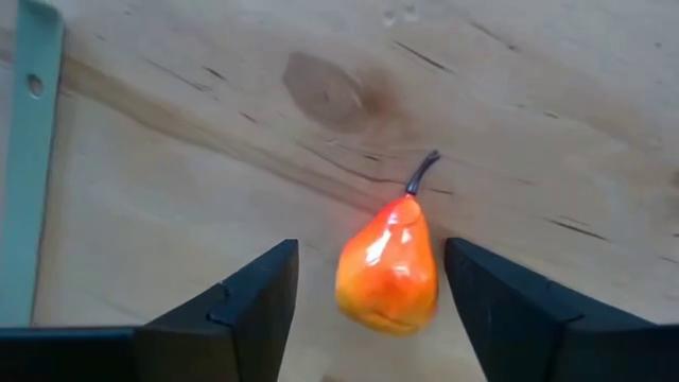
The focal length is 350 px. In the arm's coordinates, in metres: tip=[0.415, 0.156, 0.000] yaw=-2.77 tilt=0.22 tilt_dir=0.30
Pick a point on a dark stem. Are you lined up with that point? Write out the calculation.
Dark stem: pixel (415, 183)
Going straight down, the gripper lands at: (379, 250)
Offset right in the picture: about 0.009 m
Offset up in the picture: about 0.021 m
Picture right, in the arm's axes = (cos(yaw), sin(yaw)) = (cos(-2.77), sin(-2.77)) = (-0.932, -0.363)
Picture up, in the arm's axes = (-sin(yaw), cos(yaw)) = (0.363, -0.932)
Move = offset right * picture right + offset up * picture up = 0.009 * (-0.932, -0.363) + 0.021 * (0.363, -0.932) = (-0.001, -0.023) m
Goal = tip + move = (0.415, 0.156) + (-0.001, -0.023) = (0.414, 0.133) m
Distance to move = sqrt((-0.001)^2 + (-0.023)^2) = 0.023 m
Lined up (within 0.02 m)? 0.023 >= 0.02, so no
